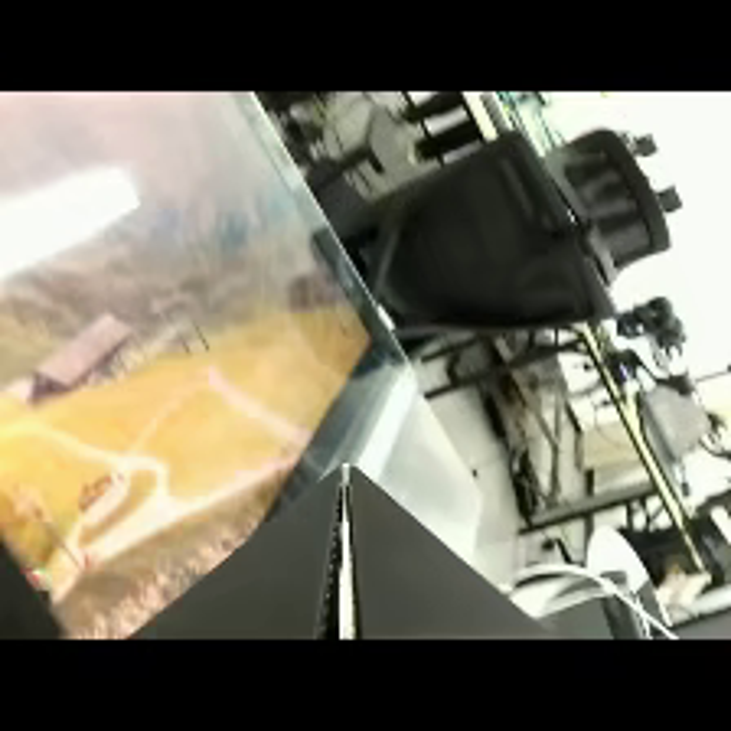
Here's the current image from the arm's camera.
Depth estimate for the point at (37, 530), please. (in feet) Leave out the unit.
1.8
Please estimate how far the point at (305, 269) lies from the point at (549, 220). (in feet) Leave out the unit.
2.4
How far off is the point at (305, 269) from whoever took this picture, in feet? Leave out the unit.
3.5
Estimate the camera's range to the point at (644, 425). (in feet) Leave out the unit.
8.6
Now find how far the point at (158, 445) is from the point at (644, 425). (in feet) Leave out the unit.
7.4
What's the camera depth reading for the point at (158, 445), in feet? Leave out the unit.
2.3
how far is it the point at (647, 438) to the point at (582, 295)
(in feet) Leave out the unit.
3.8
